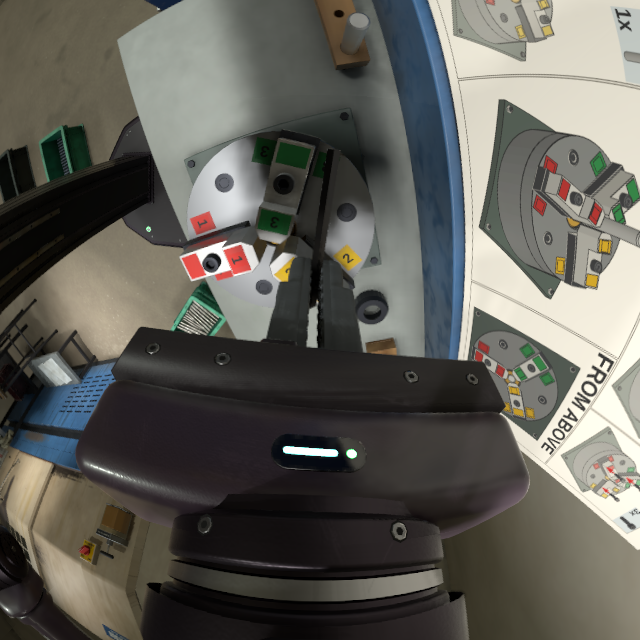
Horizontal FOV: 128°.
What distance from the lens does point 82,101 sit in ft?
2.263

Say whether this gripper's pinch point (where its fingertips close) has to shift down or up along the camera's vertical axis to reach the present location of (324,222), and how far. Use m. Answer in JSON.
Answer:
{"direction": "up", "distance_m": 0.022}

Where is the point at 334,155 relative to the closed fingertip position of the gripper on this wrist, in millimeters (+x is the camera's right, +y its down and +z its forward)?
(9, -49, -46)

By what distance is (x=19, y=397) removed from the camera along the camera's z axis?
1.310 m

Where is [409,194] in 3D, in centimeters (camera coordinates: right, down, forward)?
(9.4, -13.2, 27.1)

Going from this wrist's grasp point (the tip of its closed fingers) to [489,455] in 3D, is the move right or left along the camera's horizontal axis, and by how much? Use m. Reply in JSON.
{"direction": "right", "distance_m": 0.043}

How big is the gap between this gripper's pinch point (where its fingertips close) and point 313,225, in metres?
0.079

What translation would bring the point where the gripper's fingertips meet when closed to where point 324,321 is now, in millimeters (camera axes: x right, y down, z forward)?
(5, 27, -51)

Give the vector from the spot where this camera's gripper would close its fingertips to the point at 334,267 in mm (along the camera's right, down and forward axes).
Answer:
(10, -1, -14)

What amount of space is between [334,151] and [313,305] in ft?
0.285

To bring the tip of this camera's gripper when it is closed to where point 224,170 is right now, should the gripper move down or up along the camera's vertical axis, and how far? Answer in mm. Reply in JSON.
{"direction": "up", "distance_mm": 90}

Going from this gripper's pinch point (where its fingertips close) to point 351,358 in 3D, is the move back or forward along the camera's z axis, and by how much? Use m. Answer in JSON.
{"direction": "back", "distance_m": 0.084}

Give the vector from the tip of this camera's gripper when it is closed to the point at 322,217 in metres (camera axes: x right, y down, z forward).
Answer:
(0.004, -0.024, -0.027)

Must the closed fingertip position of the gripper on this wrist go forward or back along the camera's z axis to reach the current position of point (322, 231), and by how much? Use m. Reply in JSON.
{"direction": "back", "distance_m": 0.023}

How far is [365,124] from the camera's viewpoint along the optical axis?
22.9 centimetres

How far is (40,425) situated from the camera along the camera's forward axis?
1233 mm

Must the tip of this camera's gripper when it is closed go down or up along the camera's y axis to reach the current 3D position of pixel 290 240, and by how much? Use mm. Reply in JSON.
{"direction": "up", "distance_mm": 33}

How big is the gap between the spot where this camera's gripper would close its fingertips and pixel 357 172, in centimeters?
9.7
